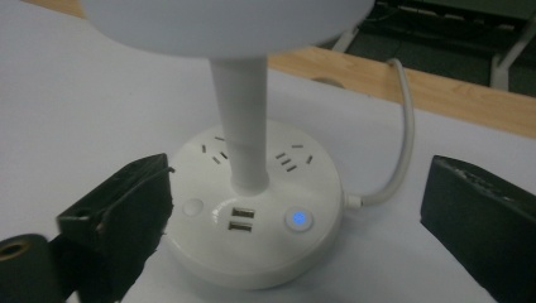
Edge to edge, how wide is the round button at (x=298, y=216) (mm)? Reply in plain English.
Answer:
The breadth of the round button at (x=298, y=216) is about 16 millimetres.
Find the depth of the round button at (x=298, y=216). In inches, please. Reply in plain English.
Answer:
The distance between the lens and the round button at (x=298, y=216) is 6.2 inches.
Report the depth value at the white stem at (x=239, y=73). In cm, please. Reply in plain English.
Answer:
The camera sees the white stem at (x=239, y=73) at a depth of 10.5 centimetres.
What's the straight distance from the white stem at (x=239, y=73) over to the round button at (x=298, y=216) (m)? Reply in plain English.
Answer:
A string stretched from the white stem at (x=239, y=73) to the round button at (x=298, y=216) would measure 0.091 metres.
